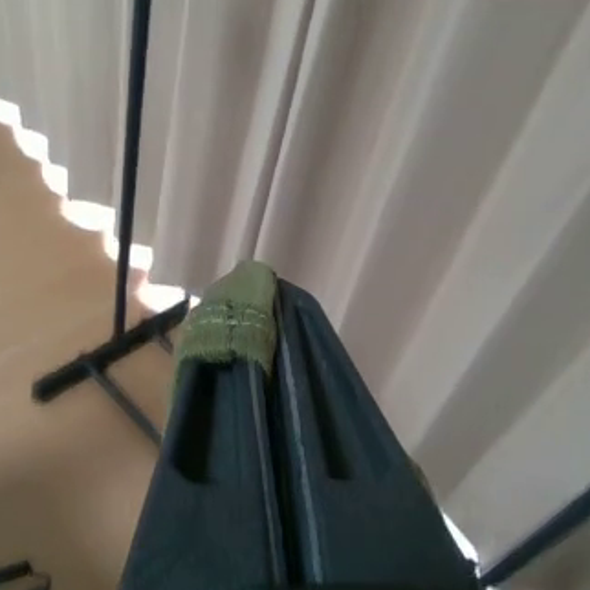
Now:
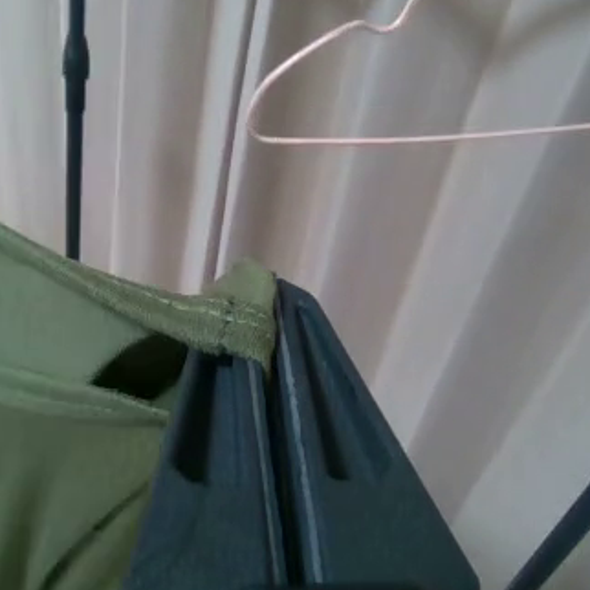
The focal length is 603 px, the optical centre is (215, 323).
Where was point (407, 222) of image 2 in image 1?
[506, 108]
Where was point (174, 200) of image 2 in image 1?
[243, 73]
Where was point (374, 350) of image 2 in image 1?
[446, 252]
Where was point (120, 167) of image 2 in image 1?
[185, 33]
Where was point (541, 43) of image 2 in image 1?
out of view
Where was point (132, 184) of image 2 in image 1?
[198, 53]
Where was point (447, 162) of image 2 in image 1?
[567, 36]
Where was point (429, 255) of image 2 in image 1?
[525, 148]
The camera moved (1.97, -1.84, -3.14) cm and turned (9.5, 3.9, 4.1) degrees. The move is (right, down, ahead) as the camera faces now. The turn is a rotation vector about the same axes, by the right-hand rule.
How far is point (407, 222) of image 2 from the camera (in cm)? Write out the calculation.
Same point in image 1: (506, 108)
Lens distortion: small
Corrected for the turn = (506, 108) rotated by (-9.5, -3.9, -4.1) degrees = (434, 203)
Parallax in x = 434 - 407 = 27 px
Pixels from centre = 434 - 215 = 219 px
Depth = (focal length × move right - pixels from centre × move ahead) / parallax = (603 × 1.97 - 219 × (-3.14)) / 27 = (1187.91 - (-687.66)) / 27 = 1875.57 / 27 = 69.5 cm
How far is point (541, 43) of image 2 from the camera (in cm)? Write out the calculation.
Same point in image 1: out of view, so can't triangulate
Depth ≈ 53.8 cm
